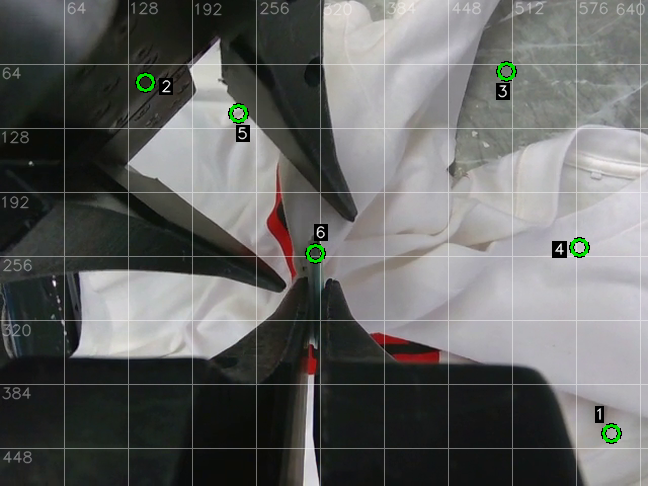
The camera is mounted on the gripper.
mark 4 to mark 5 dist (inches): 10.0
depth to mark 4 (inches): 9.3
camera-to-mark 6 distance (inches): 5.8
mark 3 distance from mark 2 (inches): 9.9
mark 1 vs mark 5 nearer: mark 1
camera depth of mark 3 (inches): 10.7
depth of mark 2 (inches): 3.9
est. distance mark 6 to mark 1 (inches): 8.9
